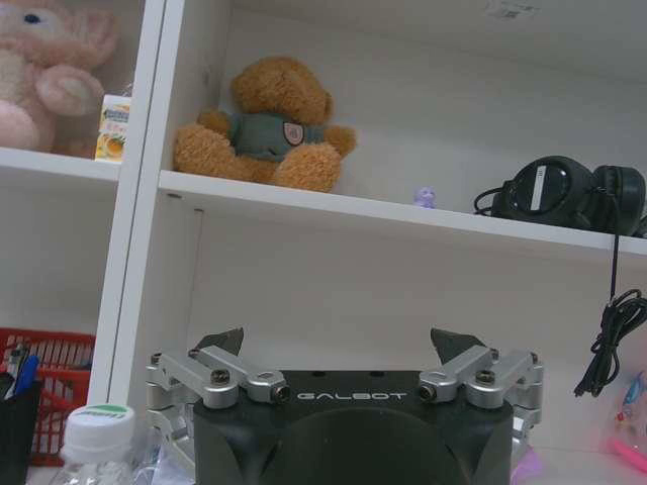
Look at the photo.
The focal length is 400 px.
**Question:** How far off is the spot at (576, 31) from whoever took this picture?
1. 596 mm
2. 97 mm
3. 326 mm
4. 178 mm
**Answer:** 1

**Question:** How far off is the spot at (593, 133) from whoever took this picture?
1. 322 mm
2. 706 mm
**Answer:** 2

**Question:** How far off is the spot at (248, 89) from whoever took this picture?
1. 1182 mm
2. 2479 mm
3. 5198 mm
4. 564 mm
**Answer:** 4

